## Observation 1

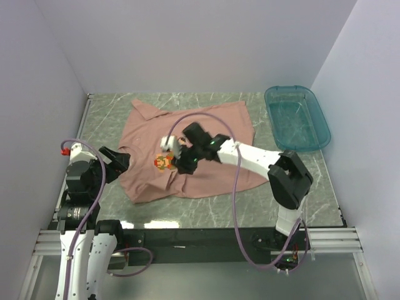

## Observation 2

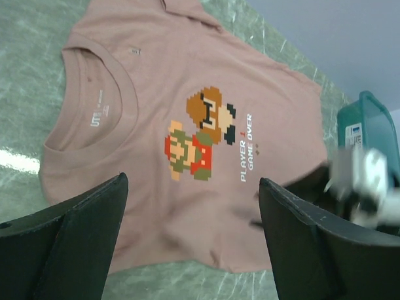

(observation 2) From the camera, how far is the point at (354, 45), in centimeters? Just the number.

67.0

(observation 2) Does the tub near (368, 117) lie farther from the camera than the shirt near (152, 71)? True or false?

True

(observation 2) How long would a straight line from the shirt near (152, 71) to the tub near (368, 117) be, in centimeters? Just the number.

64.3

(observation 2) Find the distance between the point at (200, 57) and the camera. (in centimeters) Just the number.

47.7

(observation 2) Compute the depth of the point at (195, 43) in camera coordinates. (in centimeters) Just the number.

47.8

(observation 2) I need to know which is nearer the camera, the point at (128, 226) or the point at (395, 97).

point at (128, 226)

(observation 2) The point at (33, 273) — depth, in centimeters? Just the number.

6.9

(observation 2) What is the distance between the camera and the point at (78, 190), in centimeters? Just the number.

30.8

